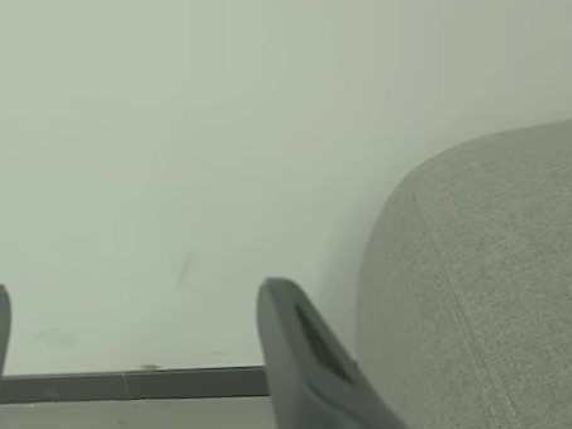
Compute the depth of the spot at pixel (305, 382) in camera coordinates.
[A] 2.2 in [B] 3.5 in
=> [B]
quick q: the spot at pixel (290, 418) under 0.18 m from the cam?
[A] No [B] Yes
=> [B]
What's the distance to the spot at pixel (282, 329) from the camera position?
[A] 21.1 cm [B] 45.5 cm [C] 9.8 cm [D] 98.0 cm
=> [C]
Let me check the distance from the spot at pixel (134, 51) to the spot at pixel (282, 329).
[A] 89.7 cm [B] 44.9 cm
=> [B]
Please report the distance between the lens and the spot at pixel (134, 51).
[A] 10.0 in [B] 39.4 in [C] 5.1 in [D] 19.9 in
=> [D]
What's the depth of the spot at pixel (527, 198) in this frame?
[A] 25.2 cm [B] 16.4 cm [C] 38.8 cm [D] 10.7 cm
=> [C]
